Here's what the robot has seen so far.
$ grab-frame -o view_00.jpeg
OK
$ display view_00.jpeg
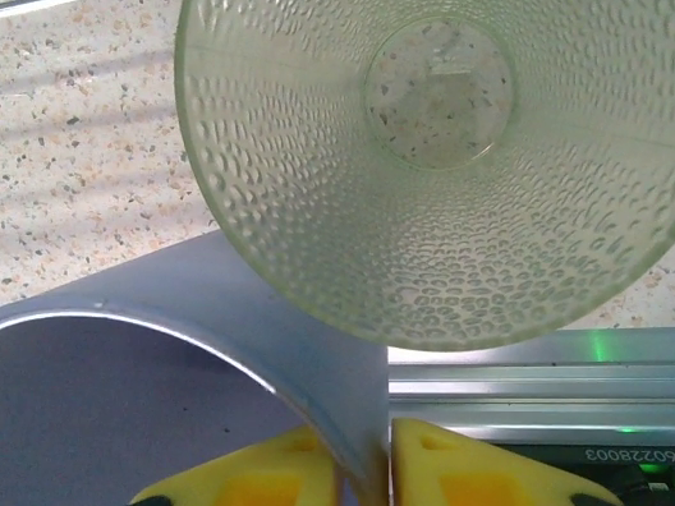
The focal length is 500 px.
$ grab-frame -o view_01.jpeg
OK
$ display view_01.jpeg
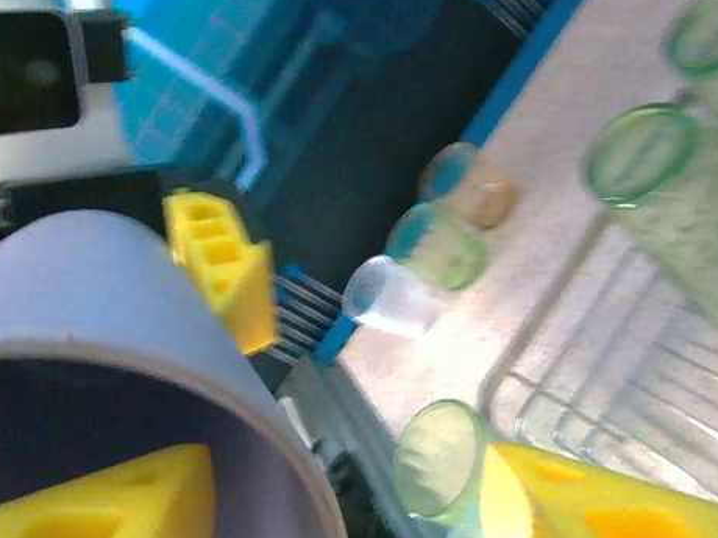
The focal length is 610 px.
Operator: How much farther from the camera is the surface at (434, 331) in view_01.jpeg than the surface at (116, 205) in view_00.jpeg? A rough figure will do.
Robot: 44 cm
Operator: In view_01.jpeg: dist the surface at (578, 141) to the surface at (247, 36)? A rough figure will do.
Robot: About 38 cm
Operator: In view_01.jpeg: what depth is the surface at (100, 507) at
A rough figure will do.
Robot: About 7 cm
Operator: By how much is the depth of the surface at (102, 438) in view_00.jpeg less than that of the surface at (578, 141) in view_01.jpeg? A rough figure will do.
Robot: 49 cm
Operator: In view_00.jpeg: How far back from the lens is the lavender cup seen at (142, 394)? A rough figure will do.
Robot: About 14 cm
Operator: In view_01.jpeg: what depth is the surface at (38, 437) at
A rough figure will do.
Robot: About 14 cm
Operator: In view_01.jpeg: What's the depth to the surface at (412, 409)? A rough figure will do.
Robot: About 62 cm
